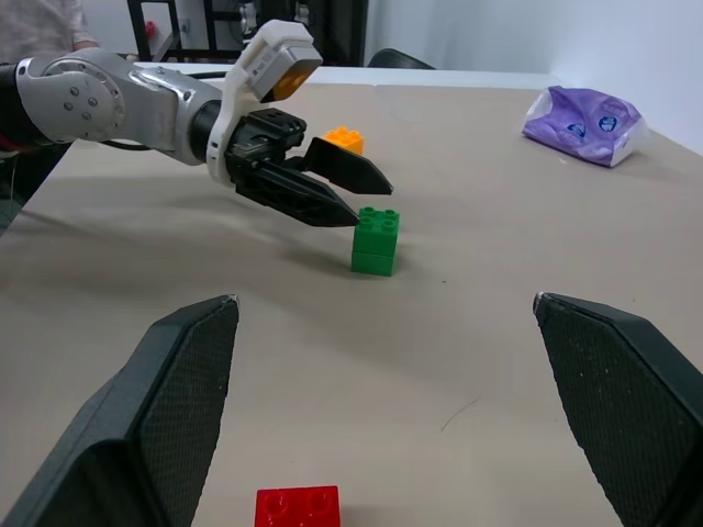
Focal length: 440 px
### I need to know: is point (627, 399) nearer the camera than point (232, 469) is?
yes

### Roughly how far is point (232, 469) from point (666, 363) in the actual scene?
In the real scene, point (232, 469) and point (666, 363) are separated by 8.5 centimeters, point to point.

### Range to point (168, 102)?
In camera coordinates, point (168, 102) has a depth of 24.8 centimeters.

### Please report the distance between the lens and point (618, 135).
The camera is separated from point (618, 135) by 43.3 centimeters.

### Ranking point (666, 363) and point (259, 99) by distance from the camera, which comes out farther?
Seen from the camera, of point (666, 363) and point (259, 99) the further one is point (259, 99).

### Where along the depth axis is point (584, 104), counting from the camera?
In camera coordinates, point (584, 104) has a depth of 45.2 centimeters.

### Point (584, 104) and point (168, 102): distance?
The 3D distance between point (584, 104) and point (168, 102) comes to 41.6 centimeters.

